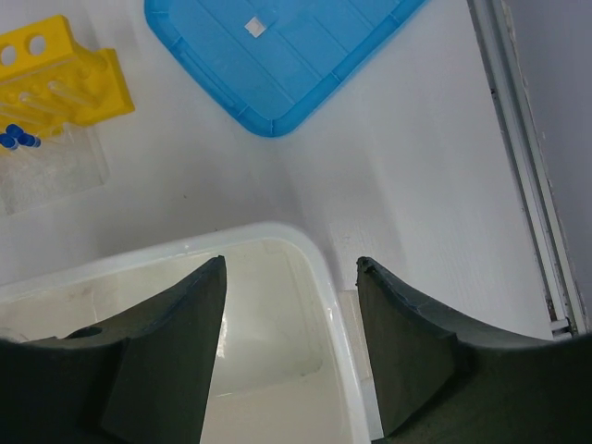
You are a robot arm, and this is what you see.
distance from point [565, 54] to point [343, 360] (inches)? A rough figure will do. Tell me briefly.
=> Around 16 in, point to point.
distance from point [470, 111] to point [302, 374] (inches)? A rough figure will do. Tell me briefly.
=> Around 15 in, point to point.
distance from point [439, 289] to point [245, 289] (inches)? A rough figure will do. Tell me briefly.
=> Around 9 in, point to point.
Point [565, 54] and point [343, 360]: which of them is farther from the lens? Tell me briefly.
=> That's point [565, 54].
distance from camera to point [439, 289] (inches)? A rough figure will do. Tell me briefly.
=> Looks like 17 in.
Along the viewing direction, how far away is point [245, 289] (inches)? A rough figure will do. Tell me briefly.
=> 18 in from the camera.
